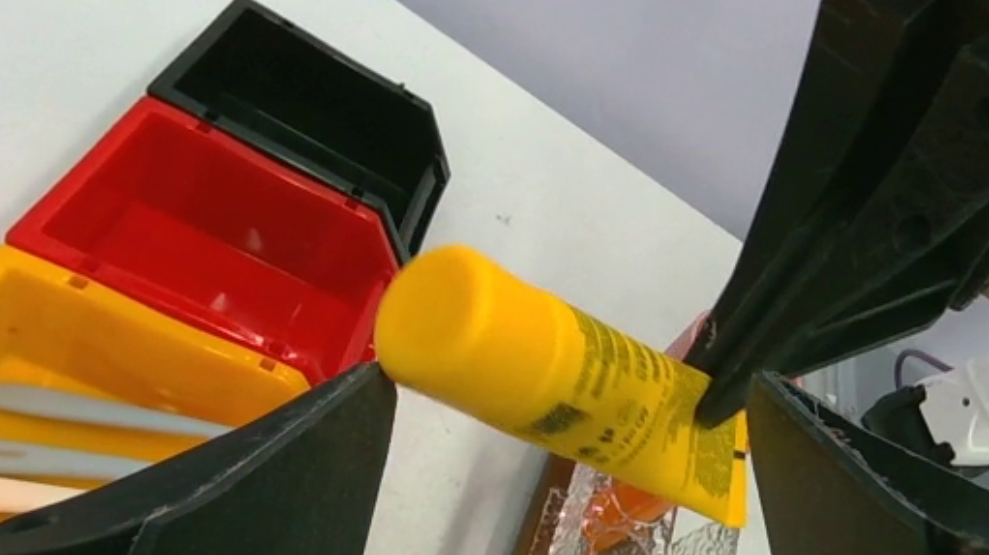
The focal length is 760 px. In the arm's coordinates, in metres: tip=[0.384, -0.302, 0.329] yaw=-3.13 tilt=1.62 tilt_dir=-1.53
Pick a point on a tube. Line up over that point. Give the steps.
Tube: pixel (560, 376)
Where the gripper would land: (566, 384)
Gap right in the image ≈ -0.002 m
Gap up in the image ≈ 0.001 m
Image right, in the arm's axes = (cos(yaw), sin(yaw)) = (cos(-3.13), sin(-3.13)) = (-1.000, -0.012)
Image up, in the arm's axes = (-sin(yaw), cos(yaw)) = (0.012, -1.000)
Move = gap right · image right + gap up · image up = -0.002 · (-1.000, -0.012) + 0.001 · (0.012, -1.000) = (0.002, -0.001) m
Goal = tip + move = (0.384, -0.302) + (0.002, -0.001) = (0.386, -0.303) m
Distance to move = √(0.002² + (-0.001)²) = 0.002 m
Already lined up (within 0.02 m)? 0.002 < 0.02, so yes
